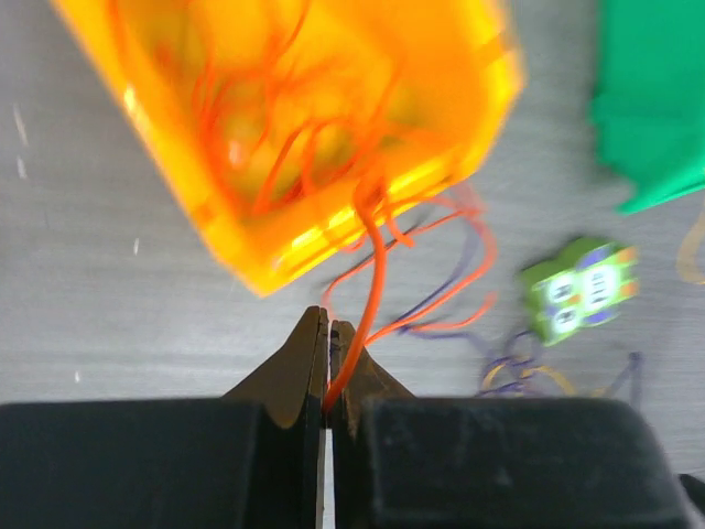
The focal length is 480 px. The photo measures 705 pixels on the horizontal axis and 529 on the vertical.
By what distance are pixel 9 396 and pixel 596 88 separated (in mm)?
350

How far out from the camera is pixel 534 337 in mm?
312

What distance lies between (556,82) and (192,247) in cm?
21.5

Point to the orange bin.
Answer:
[203, 165]

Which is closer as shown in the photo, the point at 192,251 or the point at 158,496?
the point at 158,496

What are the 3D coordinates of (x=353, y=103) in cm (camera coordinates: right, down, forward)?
(0.0, -7.7, 22.9)

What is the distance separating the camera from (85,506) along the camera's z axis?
2.9 centimetres

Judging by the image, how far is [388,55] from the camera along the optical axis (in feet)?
0.734

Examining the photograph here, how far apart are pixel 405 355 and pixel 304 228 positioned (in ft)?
0.436

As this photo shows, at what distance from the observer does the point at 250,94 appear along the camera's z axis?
21.3cm

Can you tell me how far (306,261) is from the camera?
0.195m

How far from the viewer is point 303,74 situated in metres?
0.218

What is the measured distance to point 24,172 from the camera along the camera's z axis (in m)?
0.197

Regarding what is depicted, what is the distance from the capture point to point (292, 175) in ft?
0.756

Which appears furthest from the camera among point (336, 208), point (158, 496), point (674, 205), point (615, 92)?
point (674, 205)

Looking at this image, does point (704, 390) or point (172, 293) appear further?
point (704, 390)

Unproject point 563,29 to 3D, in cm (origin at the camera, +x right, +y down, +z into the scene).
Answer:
(11.2, -12.6, 25.6)

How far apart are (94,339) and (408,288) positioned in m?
0.167
